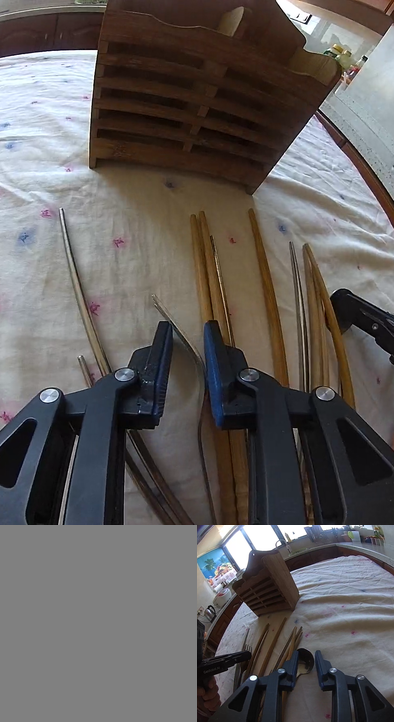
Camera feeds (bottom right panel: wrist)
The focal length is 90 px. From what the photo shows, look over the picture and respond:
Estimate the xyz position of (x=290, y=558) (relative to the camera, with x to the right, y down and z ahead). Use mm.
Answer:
(-89, -863, 1014)

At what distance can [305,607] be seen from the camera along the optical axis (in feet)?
0.668

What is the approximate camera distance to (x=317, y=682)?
0.098 m

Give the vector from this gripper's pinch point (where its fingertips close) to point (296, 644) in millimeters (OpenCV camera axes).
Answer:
(-14, -10, 23)

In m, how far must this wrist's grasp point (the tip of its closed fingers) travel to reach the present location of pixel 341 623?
0.074

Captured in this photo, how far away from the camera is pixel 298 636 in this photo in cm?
15.6

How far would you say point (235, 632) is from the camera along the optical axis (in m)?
0.312

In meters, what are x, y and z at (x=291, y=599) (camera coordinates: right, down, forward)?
(-0.009, -0.055, 0.213)

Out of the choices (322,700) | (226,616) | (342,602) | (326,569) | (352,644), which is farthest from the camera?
(226,616)

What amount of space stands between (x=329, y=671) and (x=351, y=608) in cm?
12.3

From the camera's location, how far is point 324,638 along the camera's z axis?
13.5 centimetres

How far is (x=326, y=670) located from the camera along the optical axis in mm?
74

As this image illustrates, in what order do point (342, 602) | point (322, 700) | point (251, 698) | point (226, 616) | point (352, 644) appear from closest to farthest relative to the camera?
point (251, 698) < point (322, 700) < point (352, 644) < point (342, 602) < point (226, 616)

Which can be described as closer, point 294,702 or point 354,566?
point 294,702

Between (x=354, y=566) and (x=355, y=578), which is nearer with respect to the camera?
(x=355, y=578)

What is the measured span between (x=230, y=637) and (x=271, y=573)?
1.044ft

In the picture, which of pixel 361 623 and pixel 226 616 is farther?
pixel 226 616

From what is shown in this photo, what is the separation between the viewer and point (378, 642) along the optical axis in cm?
8.7

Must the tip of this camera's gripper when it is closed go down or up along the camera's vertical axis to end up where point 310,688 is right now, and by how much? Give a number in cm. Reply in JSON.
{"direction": "down", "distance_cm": 3.8}

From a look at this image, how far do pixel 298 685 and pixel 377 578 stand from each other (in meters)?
0.315

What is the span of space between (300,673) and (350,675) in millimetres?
67

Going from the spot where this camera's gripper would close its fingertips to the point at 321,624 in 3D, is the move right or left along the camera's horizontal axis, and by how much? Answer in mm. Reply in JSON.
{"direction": "right", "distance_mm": 28}

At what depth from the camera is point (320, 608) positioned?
181mm

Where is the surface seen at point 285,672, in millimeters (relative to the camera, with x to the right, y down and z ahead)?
(-10, 44, 75)

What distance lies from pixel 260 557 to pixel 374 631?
28.6cm

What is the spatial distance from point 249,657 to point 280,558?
224mm

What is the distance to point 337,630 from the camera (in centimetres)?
13.2
